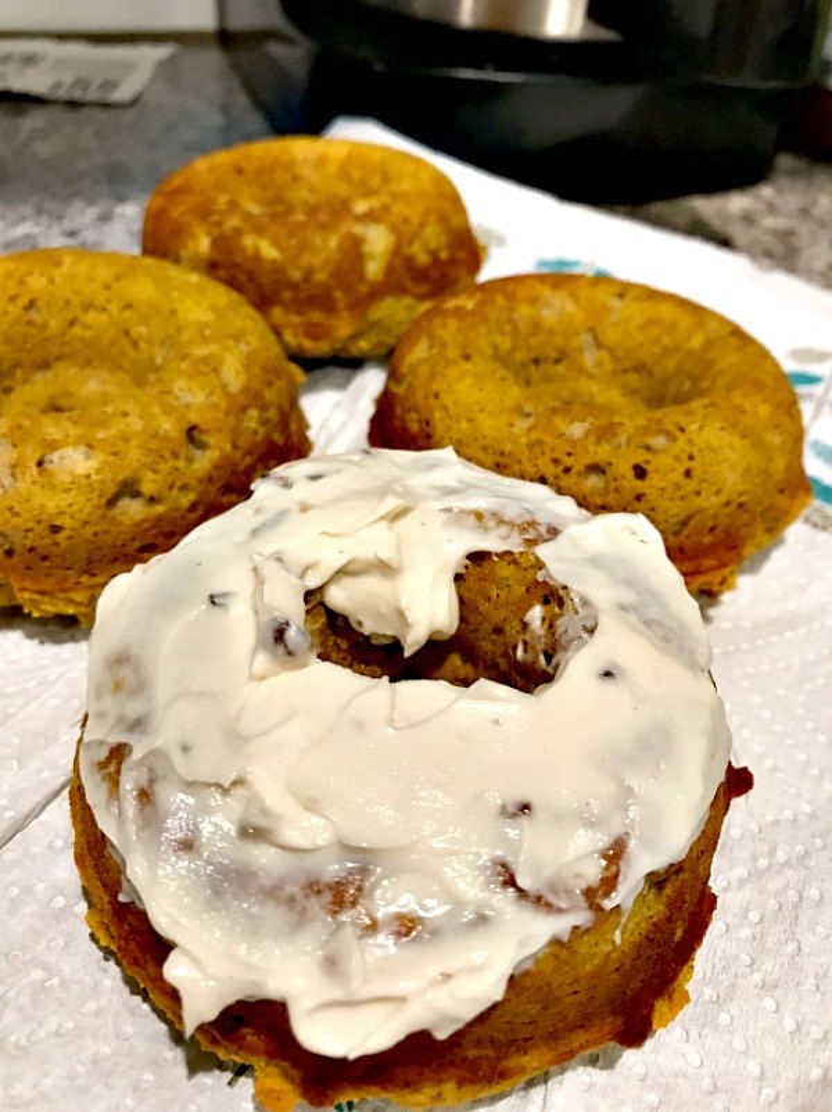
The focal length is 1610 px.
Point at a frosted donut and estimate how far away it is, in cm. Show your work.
Location: (404, 782)
Opposite edges: (76, 788), (742, 777)
Size in pixels = sqrt((742 - 76)^2 + (788 - 777)^2) = 666 px
True size: about 8.7 cm
Depth = focal length * true size / size in pixels = 1610 * 8.7 / 666 = 21.0 cm
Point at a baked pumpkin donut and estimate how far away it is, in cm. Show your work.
Location: (608, 408)
Opposite edges: (404, 337), (807, 483)
Size in pixels = sqrt((807 - 404)^2 + (483 - 337)^2) = 429 px
True size: about 7.5 cm
Depth = focal length * true size / size in pixels = 1610 * 7.5 / 429 = 28.1 cm
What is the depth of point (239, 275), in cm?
32.1
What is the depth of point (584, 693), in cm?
21.3
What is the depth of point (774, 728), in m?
0.26
